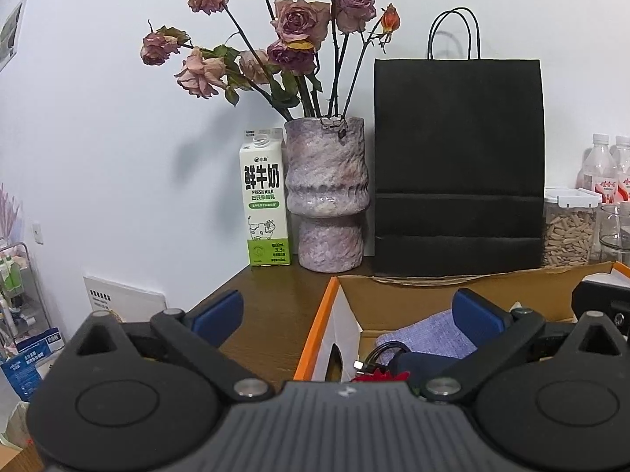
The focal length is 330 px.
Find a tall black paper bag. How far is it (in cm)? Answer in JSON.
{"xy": [459, 129], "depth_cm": 44.1}
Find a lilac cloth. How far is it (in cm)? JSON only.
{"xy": [435, 335], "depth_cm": 29.2}
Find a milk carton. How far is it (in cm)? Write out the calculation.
Position in the image: (261, 151)
Edges: (260, 130), (268, 264)
Size in the image = √((268 − 260)² + (264 − 130)²) = 134 px
Actual size ≈ 23.2 cm
Depth = focal length × actual size ÷ size in the image = 330 × 23.2 ÷ 134 = 57.1 cm
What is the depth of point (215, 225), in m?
0.683
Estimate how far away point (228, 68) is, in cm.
46.2
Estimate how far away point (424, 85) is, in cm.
44.3
